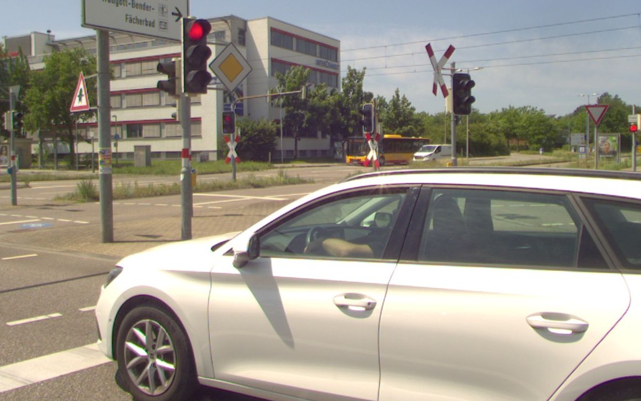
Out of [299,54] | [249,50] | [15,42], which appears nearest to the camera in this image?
[249,50]

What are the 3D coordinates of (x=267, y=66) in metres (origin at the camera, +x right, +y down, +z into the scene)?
(-5.68, -13.80, 60.12)

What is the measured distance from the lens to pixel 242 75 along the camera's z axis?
9.37 metres

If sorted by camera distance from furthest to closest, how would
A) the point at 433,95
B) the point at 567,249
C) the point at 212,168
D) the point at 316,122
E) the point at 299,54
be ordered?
the point at 299,54 > the point at 316,122 > the point at 212,168 > the point at 433,95 > the point at 567,249

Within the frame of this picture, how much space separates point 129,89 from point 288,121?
1769cm

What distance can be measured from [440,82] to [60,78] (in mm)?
42694

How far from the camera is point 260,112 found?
61.0m

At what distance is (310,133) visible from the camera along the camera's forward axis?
68.6 metres

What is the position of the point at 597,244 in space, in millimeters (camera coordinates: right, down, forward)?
(1693, 255, 3558)

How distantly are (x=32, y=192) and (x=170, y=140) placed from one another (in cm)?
3452

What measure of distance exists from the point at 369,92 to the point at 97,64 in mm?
31185

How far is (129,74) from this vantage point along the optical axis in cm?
5999

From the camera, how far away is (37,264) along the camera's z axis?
836 cm

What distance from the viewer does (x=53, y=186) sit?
27267mm

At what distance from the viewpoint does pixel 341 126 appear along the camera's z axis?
65289mm

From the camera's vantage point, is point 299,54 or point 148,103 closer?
point 148,103

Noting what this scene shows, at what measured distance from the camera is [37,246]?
1013 cm

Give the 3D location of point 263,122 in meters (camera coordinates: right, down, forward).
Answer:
(-5.60, -7.39, 55.55)

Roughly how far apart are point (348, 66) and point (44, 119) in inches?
1347

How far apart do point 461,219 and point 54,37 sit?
256ft

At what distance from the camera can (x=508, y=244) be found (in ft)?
12.4

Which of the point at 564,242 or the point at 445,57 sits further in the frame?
the point at 445,57

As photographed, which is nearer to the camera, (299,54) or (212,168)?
(212,168)
